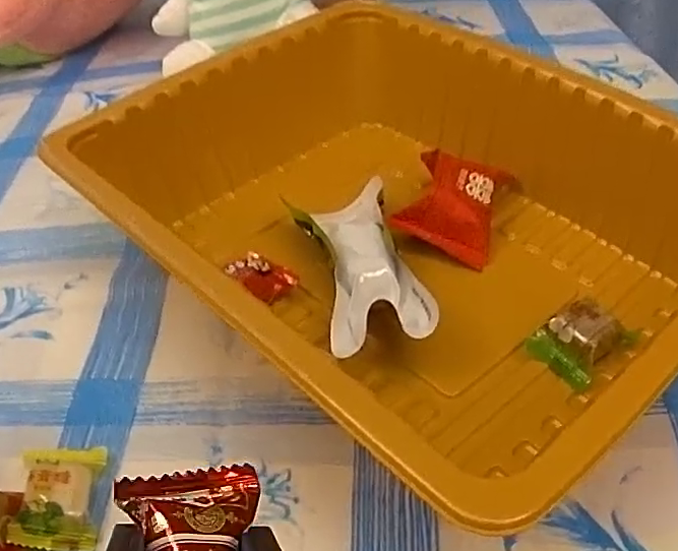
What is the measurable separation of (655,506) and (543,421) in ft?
0.17

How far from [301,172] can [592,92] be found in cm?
15.8

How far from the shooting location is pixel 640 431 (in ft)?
0.88

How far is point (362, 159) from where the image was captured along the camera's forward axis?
0.41 meters

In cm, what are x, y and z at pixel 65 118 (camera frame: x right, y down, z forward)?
(-18.4, -11.2, 49.4)

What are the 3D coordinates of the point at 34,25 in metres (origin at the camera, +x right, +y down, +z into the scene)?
(-0.220, -0.193, 0.519)

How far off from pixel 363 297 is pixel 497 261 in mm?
85

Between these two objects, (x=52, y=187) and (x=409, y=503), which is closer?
(x=409, y=503)

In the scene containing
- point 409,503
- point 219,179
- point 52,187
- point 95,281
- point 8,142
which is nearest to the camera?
point 409,503

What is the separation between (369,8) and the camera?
413 mm

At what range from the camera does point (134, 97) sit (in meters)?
0.35

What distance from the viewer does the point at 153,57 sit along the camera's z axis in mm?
564

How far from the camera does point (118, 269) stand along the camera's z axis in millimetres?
358

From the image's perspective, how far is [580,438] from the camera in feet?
0.63

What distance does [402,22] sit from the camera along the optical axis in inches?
15.67

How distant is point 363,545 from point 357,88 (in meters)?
0.27

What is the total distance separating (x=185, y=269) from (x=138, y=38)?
1.388 feet

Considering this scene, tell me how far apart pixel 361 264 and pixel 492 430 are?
3.27 inches

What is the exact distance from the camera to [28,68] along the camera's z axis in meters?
0.58

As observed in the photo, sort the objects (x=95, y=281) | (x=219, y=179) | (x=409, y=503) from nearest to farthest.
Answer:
(x=409, y=503)
(x=95, y=281)
(x=219, y=179)

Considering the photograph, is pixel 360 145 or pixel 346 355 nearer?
pixel 346 355

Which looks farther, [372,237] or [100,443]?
[372,237]

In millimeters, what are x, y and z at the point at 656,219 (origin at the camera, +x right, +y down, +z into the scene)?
(143, -28, 321)
